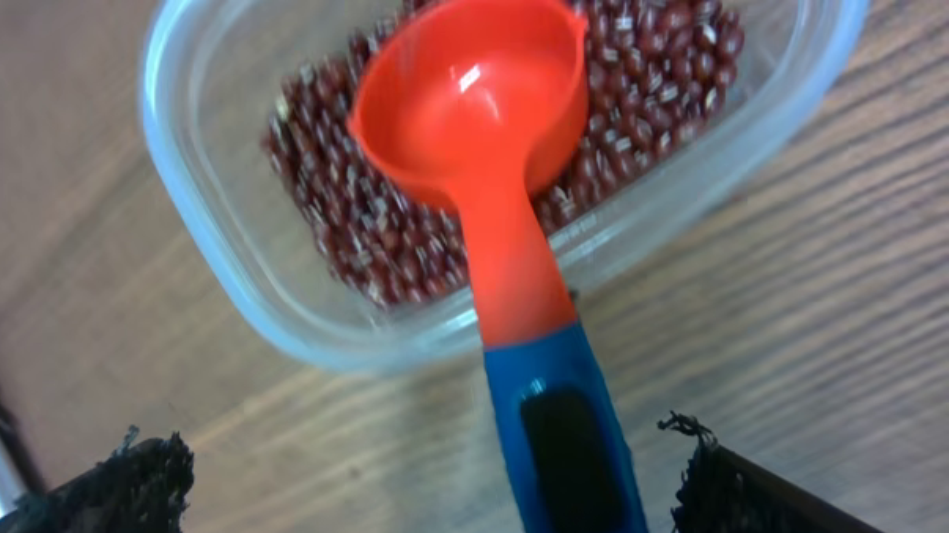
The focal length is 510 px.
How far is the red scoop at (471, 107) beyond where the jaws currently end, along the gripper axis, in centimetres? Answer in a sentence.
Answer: Along the tool axis, the red scoop at (471, 107) sits beyond the tool tip by 9.2 centimetres.
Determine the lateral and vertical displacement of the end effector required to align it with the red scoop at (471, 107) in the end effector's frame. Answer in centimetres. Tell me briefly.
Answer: Shift 0.9 centimetres right and 5.5 centimetres up.
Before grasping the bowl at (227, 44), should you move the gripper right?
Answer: no
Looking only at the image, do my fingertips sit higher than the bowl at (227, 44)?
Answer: No.
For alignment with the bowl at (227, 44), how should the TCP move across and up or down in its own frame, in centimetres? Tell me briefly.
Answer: Go 5.9 centimetres left and 7.2 centimetres up.
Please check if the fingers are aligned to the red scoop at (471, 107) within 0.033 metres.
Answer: no
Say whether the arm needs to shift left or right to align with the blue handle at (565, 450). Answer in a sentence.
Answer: Compared with the jaws, the blue handle at (565, 450) is off to the right.
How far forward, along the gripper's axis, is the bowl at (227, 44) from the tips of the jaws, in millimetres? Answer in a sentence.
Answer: Counting only the direction the gripper points, the bowl at (227, 44) is ahead of the jaw tips by 80 millimetres.
